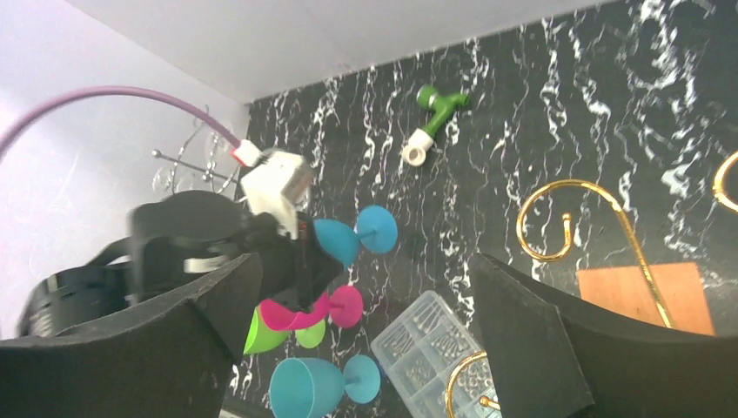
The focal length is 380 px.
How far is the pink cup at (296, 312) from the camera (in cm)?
55.8
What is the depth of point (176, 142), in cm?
88.2
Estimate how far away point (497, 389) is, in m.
0.12
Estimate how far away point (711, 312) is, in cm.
41.0
